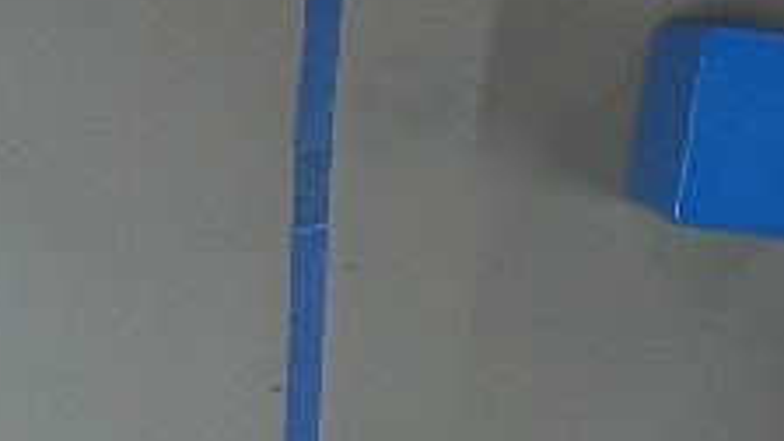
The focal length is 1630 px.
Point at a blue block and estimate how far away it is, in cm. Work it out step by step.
Position in the image: (761, 120)
Endpoints: (747, 234), (776, 33)
Span in the image = sqrt((776 - 747)^2 + (234 - 33)^2) = 203 px
Real span ≈ 4.9 cm
Distance = focal length * real span / span in the image = 1630 * 4.9 / 203 = 39.3 cm
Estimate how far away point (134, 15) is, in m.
0.444
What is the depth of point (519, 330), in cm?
46.6
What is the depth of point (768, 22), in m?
0.447
